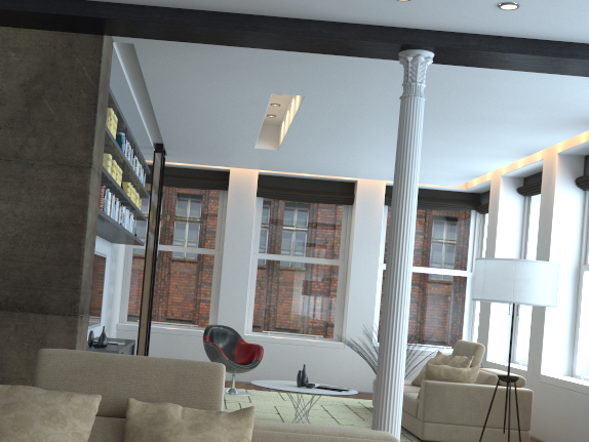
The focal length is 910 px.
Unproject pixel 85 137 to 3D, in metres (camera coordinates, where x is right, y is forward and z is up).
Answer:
(-1.40, 6.06, 0.56)

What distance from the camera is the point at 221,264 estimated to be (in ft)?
43.2

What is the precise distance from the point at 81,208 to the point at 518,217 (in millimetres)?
7081

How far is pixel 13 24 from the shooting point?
5.96 meters

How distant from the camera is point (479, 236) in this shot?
13.5 metres

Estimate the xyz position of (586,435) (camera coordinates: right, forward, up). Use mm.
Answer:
(2640, 8430, -1952)

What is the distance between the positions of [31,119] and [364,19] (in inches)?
89.8

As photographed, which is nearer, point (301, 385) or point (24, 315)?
point (24, 315)

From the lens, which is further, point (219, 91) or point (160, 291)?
point (160, 291)

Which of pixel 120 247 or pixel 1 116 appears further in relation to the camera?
pixel 120 247

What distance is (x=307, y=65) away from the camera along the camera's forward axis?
6.94 metres

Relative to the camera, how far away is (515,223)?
1170cm

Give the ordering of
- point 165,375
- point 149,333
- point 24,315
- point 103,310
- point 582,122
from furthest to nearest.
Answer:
1. point 149,333
2. point 103,310
3. point 582,122
4. point 24,315
5. point 165,375

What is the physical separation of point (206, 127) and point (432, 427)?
12.8 ft

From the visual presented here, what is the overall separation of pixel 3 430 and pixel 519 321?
356 inches

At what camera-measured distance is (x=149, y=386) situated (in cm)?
367

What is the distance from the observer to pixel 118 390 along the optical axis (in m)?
3.65

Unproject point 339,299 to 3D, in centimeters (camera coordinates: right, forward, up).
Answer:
(64, 1329, -115)

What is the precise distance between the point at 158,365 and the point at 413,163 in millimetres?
2773

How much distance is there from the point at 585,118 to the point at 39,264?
15.9ft

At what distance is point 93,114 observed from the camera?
608 centimetres

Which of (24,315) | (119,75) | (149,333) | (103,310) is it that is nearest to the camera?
(24,315)

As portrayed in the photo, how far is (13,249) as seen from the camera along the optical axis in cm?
596
